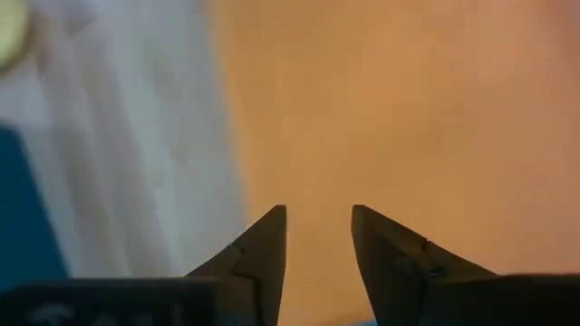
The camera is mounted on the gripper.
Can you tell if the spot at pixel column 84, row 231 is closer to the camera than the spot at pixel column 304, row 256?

no

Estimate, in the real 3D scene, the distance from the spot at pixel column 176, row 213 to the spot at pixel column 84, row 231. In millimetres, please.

94

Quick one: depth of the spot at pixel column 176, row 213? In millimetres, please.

208

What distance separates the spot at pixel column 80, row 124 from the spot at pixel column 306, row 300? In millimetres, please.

233

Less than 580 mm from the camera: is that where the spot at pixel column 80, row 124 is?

yes

